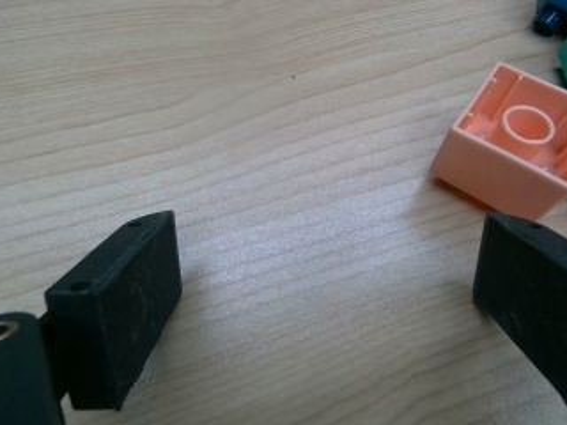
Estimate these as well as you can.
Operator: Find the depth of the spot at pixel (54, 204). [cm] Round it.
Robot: 12 cm
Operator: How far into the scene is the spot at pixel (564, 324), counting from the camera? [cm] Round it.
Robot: 6 cm
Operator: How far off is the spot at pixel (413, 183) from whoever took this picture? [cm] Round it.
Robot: 12 cm
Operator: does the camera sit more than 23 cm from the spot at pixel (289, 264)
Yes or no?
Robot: No
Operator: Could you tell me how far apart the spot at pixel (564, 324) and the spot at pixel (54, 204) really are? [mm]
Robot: 129 mm
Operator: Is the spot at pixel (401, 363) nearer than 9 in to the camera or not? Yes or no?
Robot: Yes
